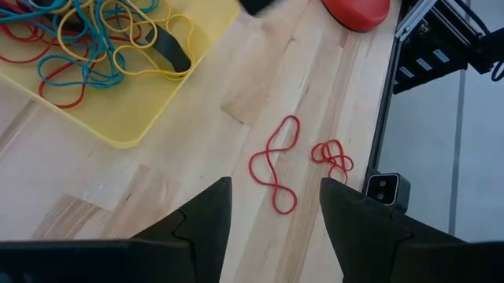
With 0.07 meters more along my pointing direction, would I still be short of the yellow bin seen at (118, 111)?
yep
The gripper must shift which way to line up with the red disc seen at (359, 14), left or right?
right
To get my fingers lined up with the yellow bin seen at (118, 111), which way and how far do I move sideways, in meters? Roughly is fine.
0.15 meters left
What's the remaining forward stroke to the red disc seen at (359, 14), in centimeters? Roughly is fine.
approx. 36 centimeters
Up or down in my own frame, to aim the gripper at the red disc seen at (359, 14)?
up
